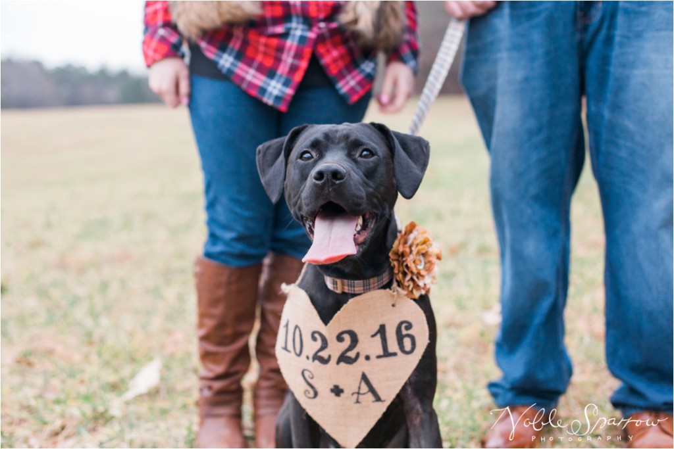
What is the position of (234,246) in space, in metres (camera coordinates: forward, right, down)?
(2.57, -0.43, 0.09)

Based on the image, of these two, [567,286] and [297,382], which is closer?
[297,382]

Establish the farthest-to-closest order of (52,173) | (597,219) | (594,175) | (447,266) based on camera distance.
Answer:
(52,173), (597,219), (447,266), (594,175)

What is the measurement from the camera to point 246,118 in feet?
8.05

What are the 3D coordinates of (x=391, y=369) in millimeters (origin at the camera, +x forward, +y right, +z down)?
(2102, 186, 496)

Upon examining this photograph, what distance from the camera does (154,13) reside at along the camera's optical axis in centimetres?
254

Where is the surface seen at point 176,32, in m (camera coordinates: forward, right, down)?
(2.54, -0.66, -0.79)

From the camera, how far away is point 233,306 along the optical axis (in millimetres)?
2686

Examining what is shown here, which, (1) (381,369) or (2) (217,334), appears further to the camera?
(2) (217,334)

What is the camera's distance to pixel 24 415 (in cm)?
281

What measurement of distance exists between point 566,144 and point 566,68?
0.97ft

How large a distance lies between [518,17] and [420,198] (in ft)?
18.6

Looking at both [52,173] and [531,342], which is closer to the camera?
[531,342]

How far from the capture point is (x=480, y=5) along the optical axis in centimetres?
242

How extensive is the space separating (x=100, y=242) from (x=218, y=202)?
4.16 metres

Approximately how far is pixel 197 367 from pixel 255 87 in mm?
1703

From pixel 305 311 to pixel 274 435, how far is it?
2.50 feet

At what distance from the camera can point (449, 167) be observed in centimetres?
1109

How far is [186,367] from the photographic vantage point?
337cm

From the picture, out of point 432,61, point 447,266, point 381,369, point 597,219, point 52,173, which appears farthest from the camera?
point 432,61

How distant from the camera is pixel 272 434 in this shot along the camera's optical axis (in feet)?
8.75

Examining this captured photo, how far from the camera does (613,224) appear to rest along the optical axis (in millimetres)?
2385

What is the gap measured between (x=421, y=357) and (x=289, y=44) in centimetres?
130
